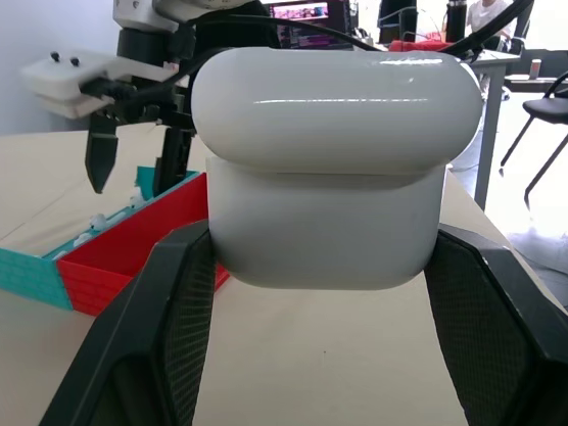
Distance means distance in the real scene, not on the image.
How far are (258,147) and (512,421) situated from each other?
0.06 meters

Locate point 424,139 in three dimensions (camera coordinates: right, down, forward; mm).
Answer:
(24, -13, 69)

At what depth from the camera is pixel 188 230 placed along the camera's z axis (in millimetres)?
92

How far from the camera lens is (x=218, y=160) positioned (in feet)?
0.28

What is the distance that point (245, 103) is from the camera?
0.07 metres

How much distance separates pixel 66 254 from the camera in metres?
0.28

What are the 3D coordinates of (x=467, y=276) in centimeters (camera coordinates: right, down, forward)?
(3.4, 1.2, 7.5)

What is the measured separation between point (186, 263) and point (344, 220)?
1.27 inches

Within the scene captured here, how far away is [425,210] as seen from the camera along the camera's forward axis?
81mm

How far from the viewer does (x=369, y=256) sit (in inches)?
3.32

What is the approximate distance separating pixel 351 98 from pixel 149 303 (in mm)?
48

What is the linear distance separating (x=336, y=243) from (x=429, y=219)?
0.065 ft

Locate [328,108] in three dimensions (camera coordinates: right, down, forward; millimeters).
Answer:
(8, -18, 69)

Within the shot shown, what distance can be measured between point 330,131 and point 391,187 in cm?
1.8

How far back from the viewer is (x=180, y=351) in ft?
0.22

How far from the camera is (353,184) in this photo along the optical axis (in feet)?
0.26

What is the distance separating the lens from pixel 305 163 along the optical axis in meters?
0.07
